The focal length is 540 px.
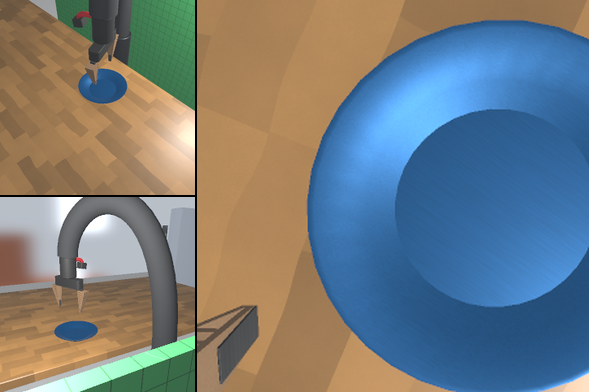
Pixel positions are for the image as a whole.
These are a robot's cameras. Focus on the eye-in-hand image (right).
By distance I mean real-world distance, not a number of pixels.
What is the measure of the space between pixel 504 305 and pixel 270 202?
0.399 feet

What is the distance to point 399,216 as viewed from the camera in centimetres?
25.0

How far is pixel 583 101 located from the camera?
22.5 centimetres

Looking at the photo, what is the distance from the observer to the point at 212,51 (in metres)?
0.248

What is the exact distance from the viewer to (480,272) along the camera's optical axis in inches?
9.93

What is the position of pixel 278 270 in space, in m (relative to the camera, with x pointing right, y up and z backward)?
(-0.055, -0.036, -0.266)

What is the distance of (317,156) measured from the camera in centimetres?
23.1

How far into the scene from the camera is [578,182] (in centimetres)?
23.9

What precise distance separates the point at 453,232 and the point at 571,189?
5.8 centimetres

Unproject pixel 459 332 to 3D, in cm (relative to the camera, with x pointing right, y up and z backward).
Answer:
(3.2, -6.5, -25.3)

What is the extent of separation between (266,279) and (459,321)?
0.095 metres

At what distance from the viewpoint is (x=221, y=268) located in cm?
26.8

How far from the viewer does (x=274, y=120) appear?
251 mm
